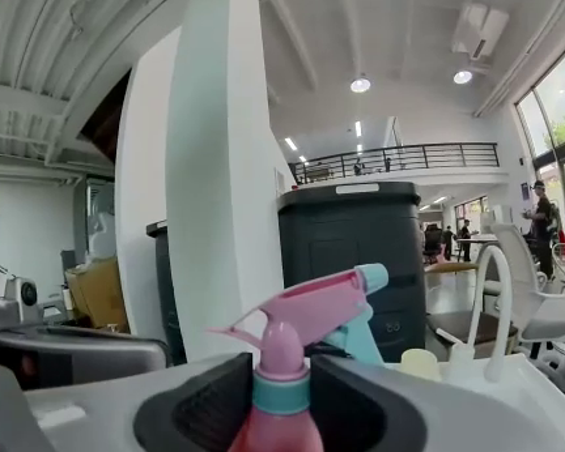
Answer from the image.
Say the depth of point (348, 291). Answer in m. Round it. 0.10 m
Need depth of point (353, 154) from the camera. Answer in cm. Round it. 591 cm
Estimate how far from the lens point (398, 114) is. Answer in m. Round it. 5.09 m
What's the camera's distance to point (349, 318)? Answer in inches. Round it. 4 in
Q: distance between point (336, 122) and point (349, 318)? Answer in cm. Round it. 662 cm
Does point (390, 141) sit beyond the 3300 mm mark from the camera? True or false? true
